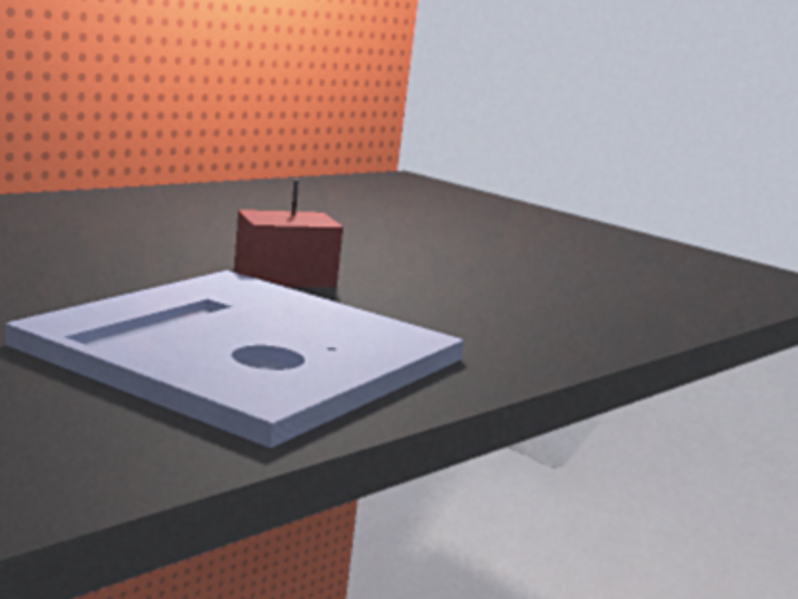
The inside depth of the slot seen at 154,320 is 7 millimeters.
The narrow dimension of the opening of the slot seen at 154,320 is 23 millimeters.
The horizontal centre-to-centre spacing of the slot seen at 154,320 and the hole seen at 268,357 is 92 millimeters.
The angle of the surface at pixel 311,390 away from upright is 90°.
